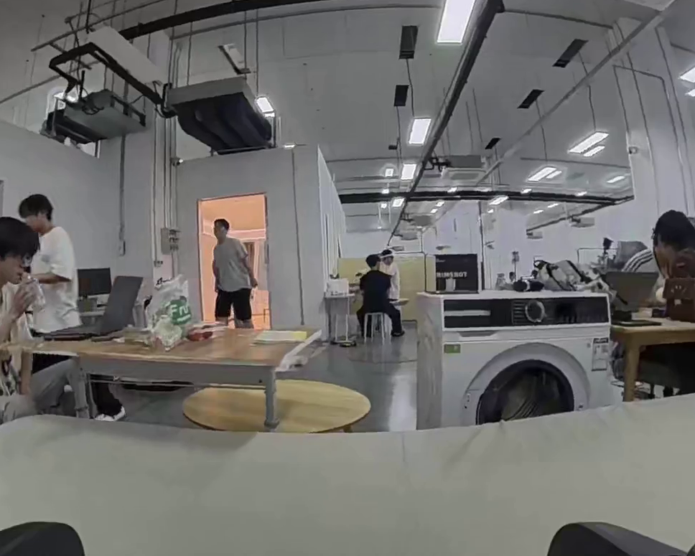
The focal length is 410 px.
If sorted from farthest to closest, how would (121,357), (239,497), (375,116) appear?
(375,116), (121,357), (239,497)

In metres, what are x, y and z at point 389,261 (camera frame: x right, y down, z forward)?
(0.647, -0.259, 6.286)

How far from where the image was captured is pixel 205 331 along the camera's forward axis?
3.975ft

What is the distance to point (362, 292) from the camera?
6012mm

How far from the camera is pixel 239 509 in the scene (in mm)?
513

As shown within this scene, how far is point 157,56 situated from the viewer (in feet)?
17.14

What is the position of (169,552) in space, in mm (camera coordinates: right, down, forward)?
(-212, 328, 385)

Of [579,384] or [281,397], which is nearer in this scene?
[579,384]

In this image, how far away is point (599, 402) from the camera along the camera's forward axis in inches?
46.19

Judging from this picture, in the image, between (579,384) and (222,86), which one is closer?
(579,384)

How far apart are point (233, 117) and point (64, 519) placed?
5.45 metres

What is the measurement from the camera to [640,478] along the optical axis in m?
0.51

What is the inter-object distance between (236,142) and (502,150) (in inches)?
217.19

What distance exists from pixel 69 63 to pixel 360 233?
5.71 meters

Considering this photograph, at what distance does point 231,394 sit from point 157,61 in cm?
569.0

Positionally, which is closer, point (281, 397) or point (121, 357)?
point (121, 357)

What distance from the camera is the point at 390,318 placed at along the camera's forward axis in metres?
6.32

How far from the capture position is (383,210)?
311.71 inches

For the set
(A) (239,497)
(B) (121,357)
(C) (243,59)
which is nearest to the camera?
(A) (239,497)

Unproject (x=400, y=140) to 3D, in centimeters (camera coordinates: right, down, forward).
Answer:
(108.4, -276.8, 798.0)

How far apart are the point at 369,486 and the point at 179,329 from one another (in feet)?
2.26

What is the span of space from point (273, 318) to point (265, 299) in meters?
0.44

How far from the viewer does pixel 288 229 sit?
20.449ft
